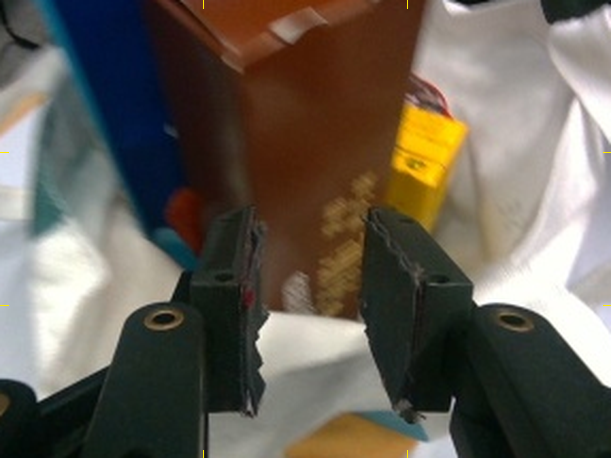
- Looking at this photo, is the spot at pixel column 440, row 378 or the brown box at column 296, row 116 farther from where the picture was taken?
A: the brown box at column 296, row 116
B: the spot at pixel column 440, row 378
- A
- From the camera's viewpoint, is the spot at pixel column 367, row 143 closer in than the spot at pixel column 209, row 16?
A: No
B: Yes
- A
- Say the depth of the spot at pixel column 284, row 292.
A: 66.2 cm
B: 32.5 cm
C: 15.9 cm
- C
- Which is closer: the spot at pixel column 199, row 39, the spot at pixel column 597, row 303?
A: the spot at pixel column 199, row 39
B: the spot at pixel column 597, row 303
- A
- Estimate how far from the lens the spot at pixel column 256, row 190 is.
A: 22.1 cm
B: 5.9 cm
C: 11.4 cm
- C
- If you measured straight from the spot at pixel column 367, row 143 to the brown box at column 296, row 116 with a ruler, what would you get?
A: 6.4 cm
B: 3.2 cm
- B
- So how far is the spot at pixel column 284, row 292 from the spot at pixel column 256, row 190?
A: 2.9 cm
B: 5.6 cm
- B
